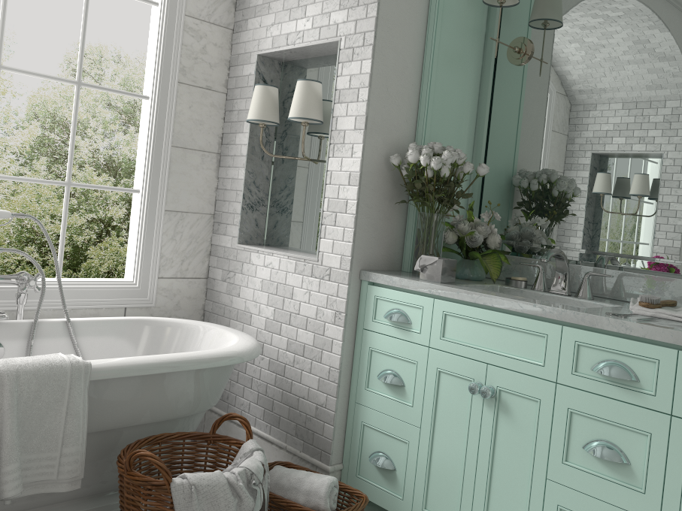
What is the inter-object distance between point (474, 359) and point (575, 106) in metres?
1.37

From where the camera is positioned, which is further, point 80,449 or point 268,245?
point 268,245

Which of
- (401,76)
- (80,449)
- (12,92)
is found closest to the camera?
(80,449)

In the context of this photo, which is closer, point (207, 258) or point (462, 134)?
point (462, 134)

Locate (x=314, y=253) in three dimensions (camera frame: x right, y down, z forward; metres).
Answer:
(-0.14, -0.01, 3.61)

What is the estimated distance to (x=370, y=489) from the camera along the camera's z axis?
122 inches

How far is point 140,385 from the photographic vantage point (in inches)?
105

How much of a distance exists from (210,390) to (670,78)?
2.43 m

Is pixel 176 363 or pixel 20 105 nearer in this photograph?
pixel 176 363

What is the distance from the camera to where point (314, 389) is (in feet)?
10.8

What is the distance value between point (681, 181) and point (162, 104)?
8.71ft

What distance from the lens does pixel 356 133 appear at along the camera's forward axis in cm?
314

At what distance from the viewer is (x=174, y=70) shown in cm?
370

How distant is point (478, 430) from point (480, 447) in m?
0.07

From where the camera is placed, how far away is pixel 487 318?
2.67m

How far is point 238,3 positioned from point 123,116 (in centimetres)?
541

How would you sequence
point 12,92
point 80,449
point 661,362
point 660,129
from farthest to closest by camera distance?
1. point 12,92
2. point 660,129
3. point 80,449
4. point 661,362

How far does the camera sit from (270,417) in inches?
139

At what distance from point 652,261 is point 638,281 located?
0.11 meters

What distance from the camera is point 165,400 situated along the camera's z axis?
2.77 metres

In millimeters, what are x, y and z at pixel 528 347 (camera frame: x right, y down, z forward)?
(712, 348, 2537)

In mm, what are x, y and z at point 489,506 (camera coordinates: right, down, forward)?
(578, 979, 2651)

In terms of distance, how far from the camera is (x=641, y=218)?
2938 millimetres
